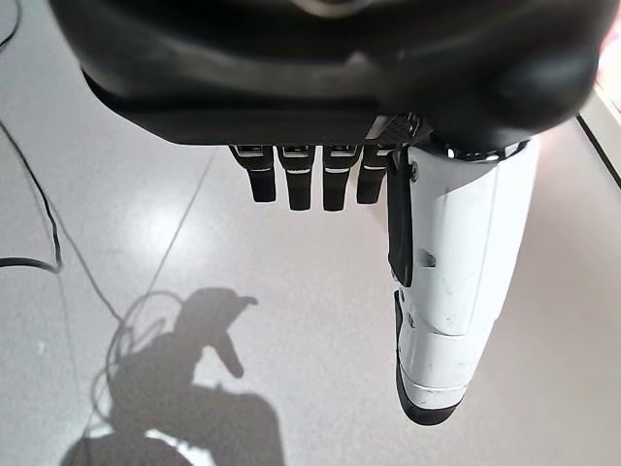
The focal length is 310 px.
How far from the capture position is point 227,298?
59.3cm

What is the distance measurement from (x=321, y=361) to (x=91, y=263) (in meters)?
0.447

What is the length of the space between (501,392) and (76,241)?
0.915 metres

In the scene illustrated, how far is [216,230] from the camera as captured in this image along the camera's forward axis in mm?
646

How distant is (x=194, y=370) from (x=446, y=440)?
0.499m

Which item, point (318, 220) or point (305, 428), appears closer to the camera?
point (305, 428)

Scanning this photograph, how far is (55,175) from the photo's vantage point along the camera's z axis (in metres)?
0.601

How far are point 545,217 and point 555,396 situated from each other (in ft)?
1.892

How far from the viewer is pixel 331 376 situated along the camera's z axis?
0.597 meters

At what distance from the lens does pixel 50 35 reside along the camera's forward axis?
750 mm

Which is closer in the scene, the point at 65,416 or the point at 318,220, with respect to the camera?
the point at 65,416

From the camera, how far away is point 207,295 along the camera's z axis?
0.583 metres

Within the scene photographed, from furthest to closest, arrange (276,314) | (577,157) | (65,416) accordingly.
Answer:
1. (577,157)
2. (276,314)
3. (65,416)

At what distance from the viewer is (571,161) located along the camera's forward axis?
1308mm

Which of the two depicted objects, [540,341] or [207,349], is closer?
[207,349]

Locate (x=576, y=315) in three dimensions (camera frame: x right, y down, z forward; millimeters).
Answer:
(741, 251, 898)

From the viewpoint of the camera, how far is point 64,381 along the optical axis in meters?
0.463

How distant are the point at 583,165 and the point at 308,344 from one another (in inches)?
56.56

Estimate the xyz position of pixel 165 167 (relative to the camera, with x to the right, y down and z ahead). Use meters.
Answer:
(-0.326, -0.128, 0.674)

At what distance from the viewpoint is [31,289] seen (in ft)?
1.653

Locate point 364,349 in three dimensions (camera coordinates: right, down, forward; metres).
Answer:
(0.095, 0.252, 0.647)

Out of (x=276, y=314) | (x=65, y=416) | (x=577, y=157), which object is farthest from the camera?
(x=577, y=157)

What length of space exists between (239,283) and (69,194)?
35.7 centimetres
